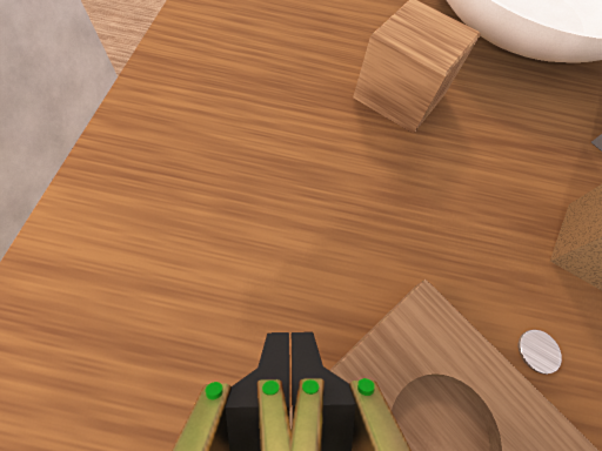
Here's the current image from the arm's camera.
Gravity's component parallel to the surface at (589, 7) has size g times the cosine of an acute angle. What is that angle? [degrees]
60

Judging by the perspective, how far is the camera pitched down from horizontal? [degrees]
64

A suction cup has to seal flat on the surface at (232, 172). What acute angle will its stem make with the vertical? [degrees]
0

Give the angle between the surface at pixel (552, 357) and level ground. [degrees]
0

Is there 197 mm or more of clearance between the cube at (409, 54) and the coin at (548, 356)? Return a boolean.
False

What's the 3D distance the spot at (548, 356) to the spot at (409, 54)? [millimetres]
161

